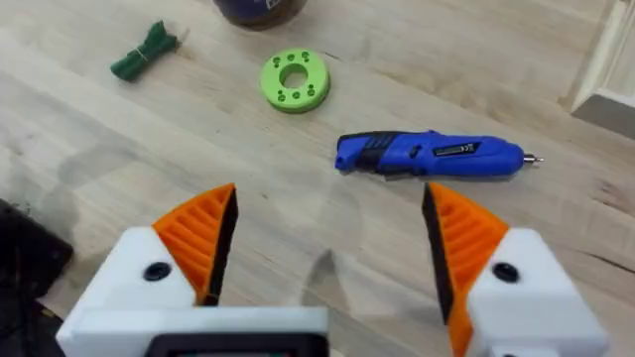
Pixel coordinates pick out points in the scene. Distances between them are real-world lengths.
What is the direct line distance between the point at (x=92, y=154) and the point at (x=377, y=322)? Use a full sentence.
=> distance from the point at (x=92, y=154) to the point at (x=377, y=322) is roughly 42.7 cm
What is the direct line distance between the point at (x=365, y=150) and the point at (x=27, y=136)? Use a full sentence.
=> distance from the point at (x=365, y=150) to the point at (x=27, y=136) is roughly 47.7 cm
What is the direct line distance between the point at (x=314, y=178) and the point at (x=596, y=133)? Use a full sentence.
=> distance from the point at (x=314, y=178) to the point at (x=596, y=133) is roughly 33.4 cm
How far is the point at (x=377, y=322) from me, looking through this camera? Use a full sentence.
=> Judging by eye, the point at (x=377, y=322) is 38.8 cm from the camera.
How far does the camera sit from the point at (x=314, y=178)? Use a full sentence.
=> From the lens, the point at (x=314, y=178) is about 44.4 cm away.
